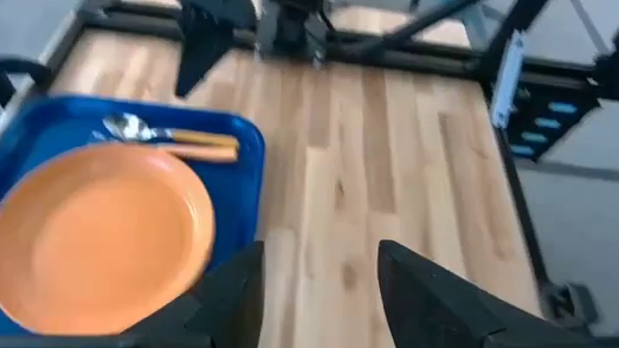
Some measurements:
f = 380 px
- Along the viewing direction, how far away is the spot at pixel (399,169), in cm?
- 59.8 cm
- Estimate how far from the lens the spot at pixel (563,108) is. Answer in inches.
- 30.4 in
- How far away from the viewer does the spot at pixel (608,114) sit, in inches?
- 86.5 in
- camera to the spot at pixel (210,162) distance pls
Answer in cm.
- 55.5 cm
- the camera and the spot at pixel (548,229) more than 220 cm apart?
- no
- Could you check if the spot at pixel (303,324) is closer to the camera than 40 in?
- yes
